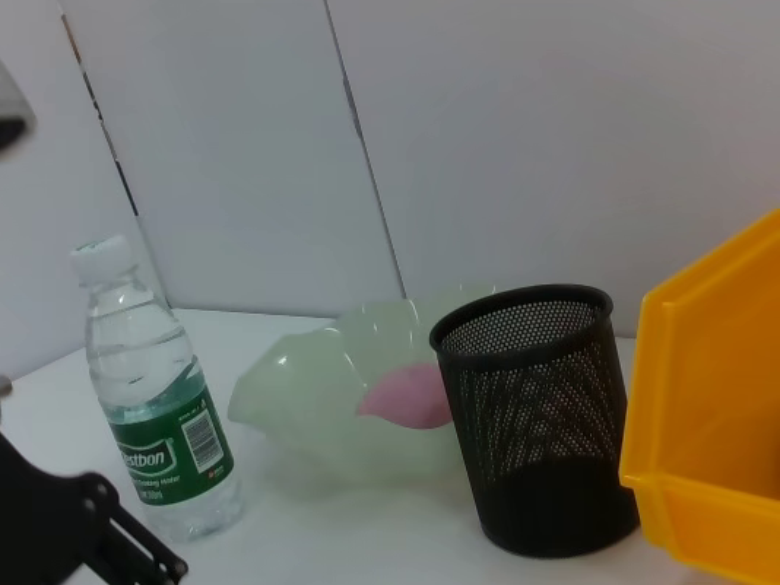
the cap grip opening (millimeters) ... 22
